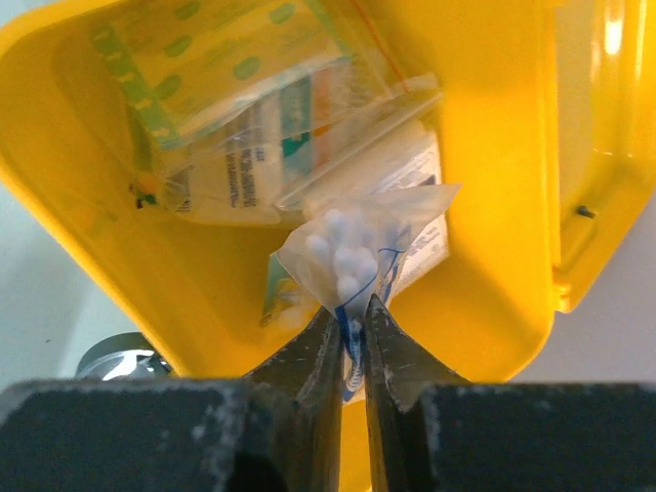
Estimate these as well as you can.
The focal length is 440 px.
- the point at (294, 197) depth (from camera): 21.2 cm
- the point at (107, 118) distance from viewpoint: 19.8 cm
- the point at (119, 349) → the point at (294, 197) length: 10.2 cm
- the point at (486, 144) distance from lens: 19.5 cm
